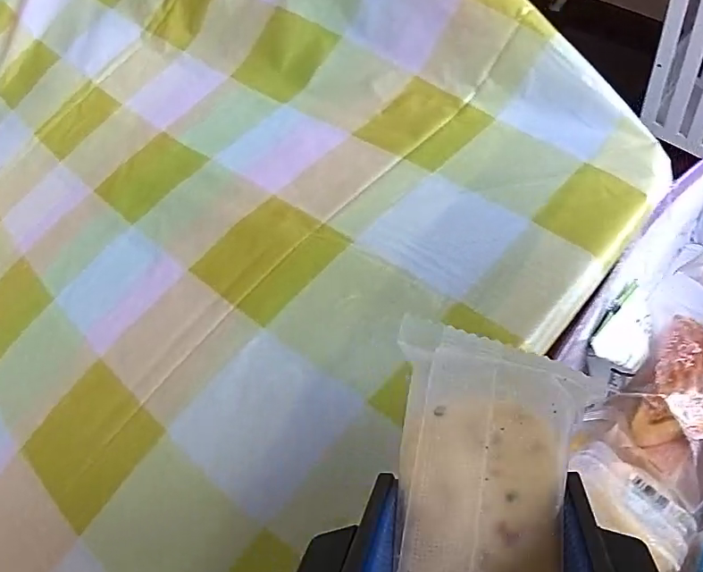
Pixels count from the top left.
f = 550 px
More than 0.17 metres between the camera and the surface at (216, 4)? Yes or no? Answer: Yes.
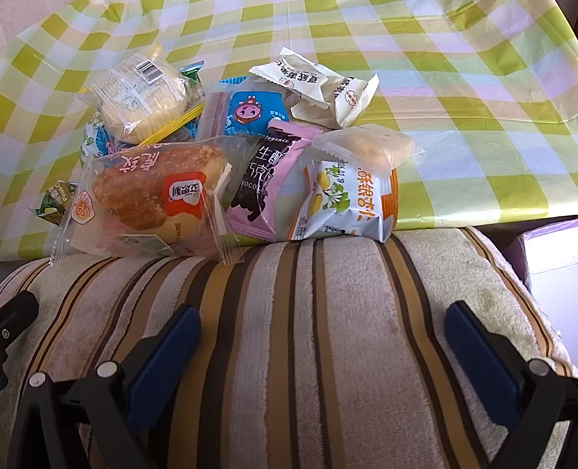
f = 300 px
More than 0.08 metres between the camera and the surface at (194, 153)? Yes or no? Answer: Yes.
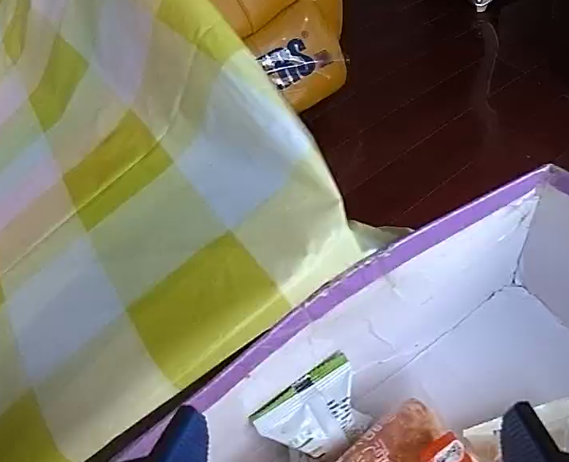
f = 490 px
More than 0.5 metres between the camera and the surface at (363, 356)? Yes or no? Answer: No.
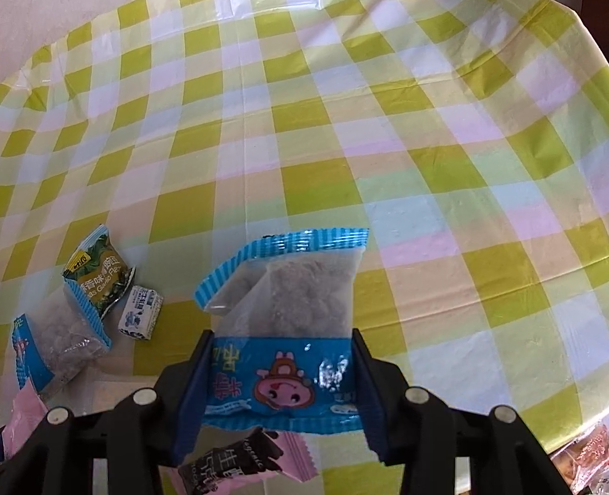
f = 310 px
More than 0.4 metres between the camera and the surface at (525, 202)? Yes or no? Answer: No.
